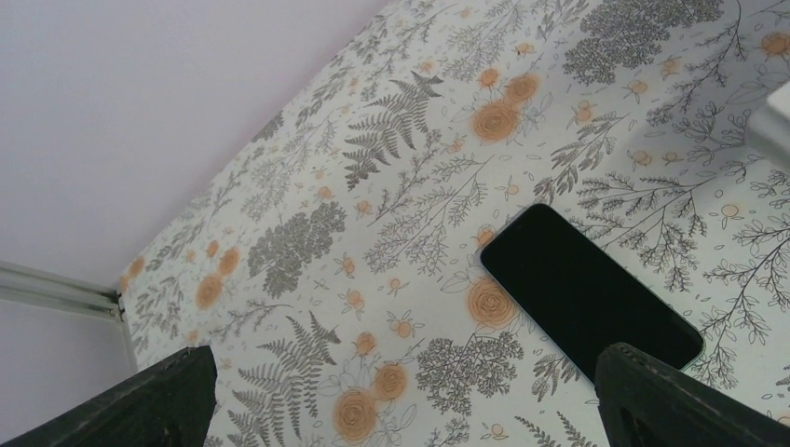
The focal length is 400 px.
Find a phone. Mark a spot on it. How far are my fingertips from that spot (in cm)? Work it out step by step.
Where the fingertips would meet: pixel (404, 368), depth ≈ 9.5 cm
Phone: pixel (588, 303), depth ≈ 28.1 cm
Ahead = object depth - fingertip depth = 28.1 - 9.5 = 18.6 cm
Right of the fingertips ≈ 13.3 cm
Down from the fingertips ≈ 2.2 cm
Distance = sqrt(ahead^2 + right^2 + down^2) = sqrt(18.6^2 + 13.3^2 + 2.2^2) = 23.0 cm
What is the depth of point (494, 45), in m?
0.423
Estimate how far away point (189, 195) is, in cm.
55.7
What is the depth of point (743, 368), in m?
0.237
